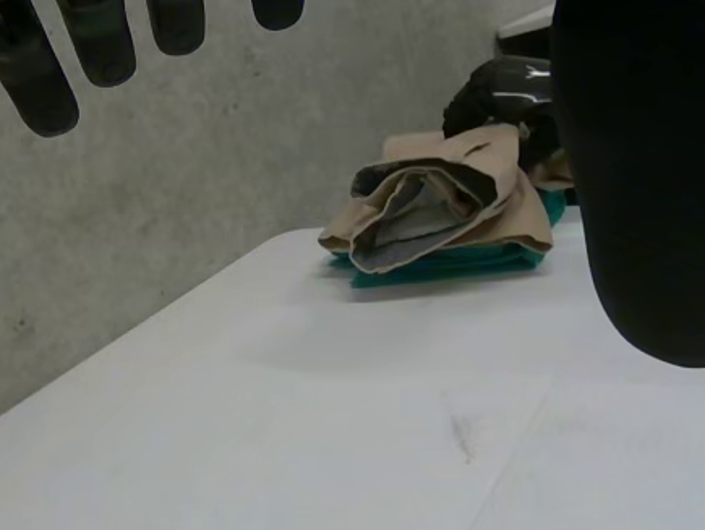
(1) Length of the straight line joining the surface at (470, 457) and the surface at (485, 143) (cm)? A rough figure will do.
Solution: Straight line: 31 centimetres.
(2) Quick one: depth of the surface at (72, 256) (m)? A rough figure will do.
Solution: 0.73 metres or so.
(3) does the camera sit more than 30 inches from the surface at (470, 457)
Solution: No.
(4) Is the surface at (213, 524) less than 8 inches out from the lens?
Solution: No.
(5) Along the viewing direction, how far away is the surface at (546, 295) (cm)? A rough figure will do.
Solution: 57 centimetres from the camera.
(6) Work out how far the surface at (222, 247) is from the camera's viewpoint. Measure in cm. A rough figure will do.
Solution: I'd estimate 93 centimetres.
